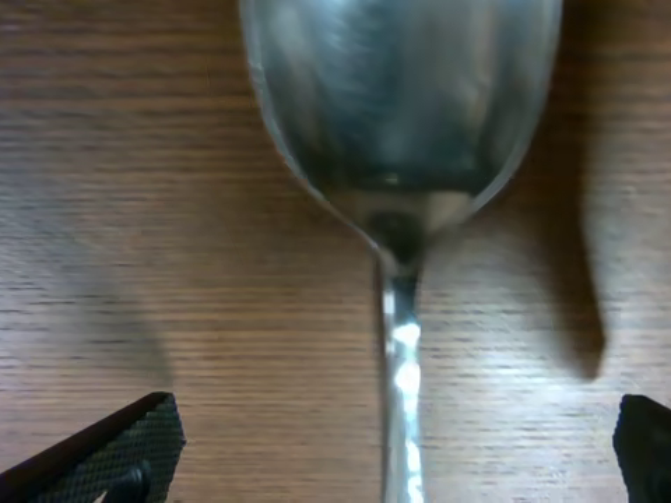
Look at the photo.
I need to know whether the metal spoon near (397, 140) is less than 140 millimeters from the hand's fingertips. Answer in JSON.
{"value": true}

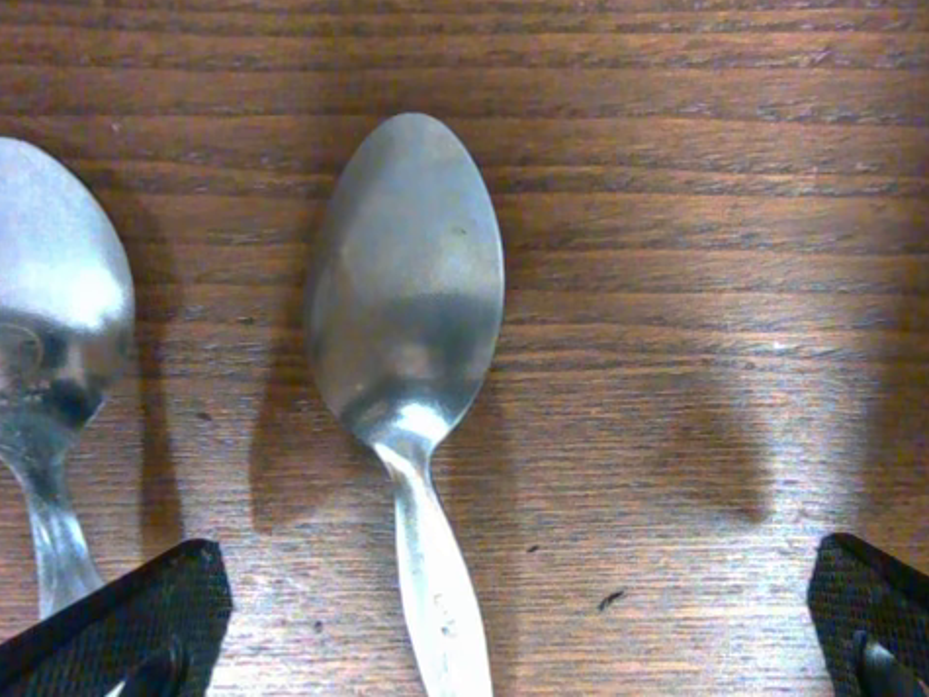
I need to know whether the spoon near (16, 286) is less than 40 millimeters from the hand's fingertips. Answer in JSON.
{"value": false}

